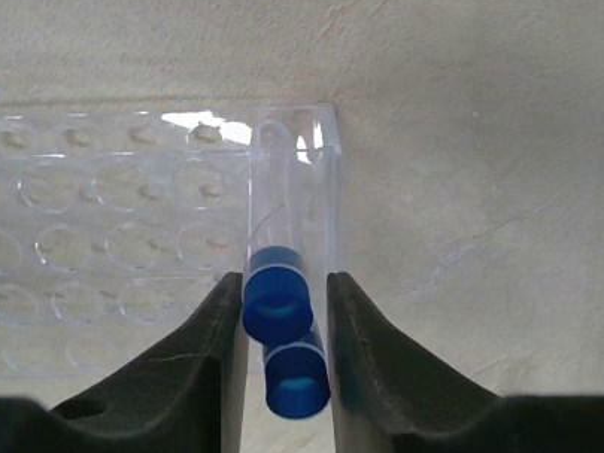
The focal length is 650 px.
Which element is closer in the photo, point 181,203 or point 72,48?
point 72,48

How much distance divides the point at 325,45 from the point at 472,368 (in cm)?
13.6

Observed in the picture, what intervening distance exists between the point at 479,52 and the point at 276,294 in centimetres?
10.0

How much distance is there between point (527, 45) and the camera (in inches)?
7.07

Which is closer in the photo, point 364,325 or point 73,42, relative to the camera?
point 364,325

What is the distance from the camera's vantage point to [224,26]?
17.5 cm

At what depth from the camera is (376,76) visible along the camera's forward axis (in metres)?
0.184

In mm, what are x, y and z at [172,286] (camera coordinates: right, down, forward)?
(-44, 21, 220)

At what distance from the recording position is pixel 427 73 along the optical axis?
0.602 ft

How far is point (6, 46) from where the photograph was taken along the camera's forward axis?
0.176 metres

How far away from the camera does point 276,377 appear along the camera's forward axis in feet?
0.396

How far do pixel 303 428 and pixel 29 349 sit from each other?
11.0cm

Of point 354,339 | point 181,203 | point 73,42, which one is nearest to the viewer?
point 354,339

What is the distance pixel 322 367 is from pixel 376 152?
0.297 feet

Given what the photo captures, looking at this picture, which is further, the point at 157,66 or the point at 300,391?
the point at 157,66

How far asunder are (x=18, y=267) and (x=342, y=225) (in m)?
0.109

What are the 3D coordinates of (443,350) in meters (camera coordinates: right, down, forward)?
(0.052, 0.046, 0.240)

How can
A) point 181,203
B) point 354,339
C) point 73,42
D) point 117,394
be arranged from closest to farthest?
point 117,394 → point 354,339 → point 73,42 → point 181,203

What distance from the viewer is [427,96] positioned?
0.613 ft

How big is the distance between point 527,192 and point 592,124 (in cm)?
2.8

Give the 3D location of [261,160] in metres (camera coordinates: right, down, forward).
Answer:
(-0.012, -0.020, 0.196)

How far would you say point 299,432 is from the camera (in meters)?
0.262

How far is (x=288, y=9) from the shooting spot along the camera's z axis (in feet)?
0.567
